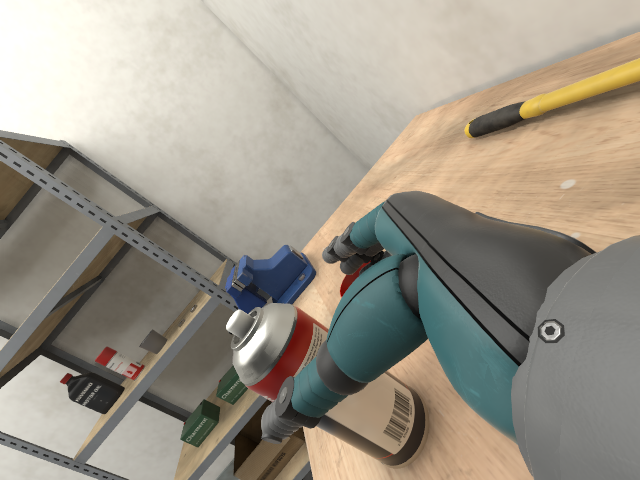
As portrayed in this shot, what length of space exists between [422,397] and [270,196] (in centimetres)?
133.8

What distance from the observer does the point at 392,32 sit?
62.5cm

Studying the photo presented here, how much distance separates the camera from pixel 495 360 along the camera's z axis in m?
0.05

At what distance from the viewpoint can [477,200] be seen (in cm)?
36.2

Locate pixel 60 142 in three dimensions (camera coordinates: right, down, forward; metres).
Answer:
(-1.082, -0.407, 1.183)

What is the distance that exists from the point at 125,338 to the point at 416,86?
5.658 feet

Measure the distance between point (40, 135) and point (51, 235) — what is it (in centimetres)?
43.9

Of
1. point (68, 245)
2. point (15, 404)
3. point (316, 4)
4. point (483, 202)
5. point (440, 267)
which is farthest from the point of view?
point (15, 404)

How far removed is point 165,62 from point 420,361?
155.3 cm

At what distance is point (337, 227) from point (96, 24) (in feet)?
4.56

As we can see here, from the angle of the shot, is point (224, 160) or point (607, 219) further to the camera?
point (224, 160)

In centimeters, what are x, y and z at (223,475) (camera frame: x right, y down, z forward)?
(-60.5, 147.6, 177.7)

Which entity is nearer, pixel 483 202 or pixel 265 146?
pixel 483 202

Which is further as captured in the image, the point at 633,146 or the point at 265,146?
the point at 265,146

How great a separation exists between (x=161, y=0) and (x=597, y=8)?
152.3cm

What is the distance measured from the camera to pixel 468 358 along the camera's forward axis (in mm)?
60

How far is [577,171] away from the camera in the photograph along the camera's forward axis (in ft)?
0.91

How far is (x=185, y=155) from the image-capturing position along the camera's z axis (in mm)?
1358

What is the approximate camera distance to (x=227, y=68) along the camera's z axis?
1.32 metres

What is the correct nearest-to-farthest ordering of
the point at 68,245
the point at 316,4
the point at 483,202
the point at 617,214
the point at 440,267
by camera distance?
the point at 440,267 < the point at 617,214 < the point at 483,202 < the point at 316,4 < the point at 68,245

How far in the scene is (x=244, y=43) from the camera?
4.288 ft

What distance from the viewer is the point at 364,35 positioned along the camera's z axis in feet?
2.29

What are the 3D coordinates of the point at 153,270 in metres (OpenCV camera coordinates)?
(-0.844, 0.155, 1.437)
